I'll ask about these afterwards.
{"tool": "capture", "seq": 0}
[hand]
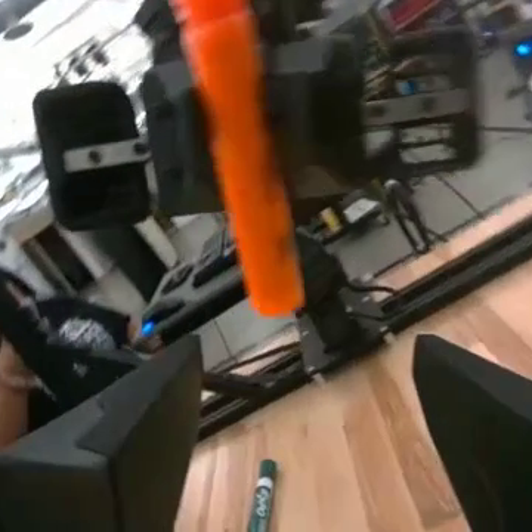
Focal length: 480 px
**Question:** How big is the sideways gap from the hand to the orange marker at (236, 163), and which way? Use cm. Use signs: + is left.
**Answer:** 1.8

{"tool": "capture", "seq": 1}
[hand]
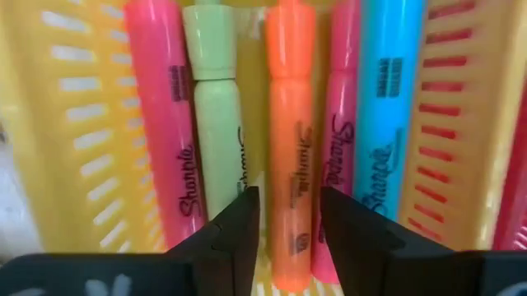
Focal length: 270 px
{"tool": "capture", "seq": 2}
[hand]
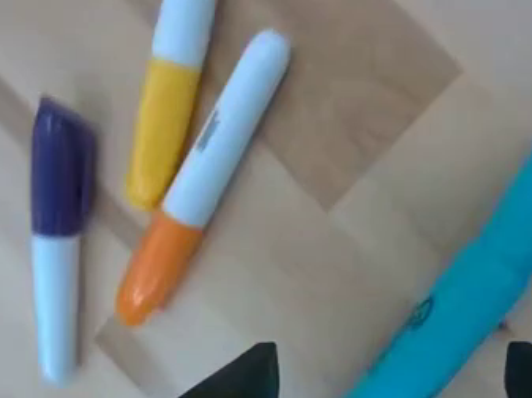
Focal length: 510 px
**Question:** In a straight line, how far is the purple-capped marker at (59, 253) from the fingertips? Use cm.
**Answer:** 10.3

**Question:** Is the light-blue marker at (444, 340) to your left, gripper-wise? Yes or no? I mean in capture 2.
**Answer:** No

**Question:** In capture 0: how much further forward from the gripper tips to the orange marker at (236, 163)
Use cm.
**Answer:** 4.4

